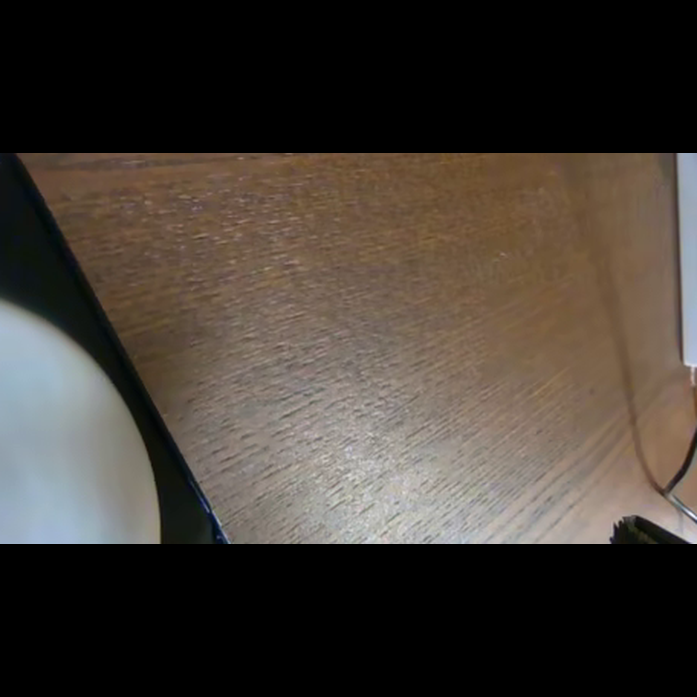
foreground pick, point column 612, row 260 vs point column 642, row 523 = point column 642, row 523
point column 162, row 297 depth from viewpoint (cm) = 10
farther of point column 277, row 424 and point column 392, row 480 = point column 392, row 480
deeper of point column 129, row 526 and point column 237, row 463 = point column 237, row 463
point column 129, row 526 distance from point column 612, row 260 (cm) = 23
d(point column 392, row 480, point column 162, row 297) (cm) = 8
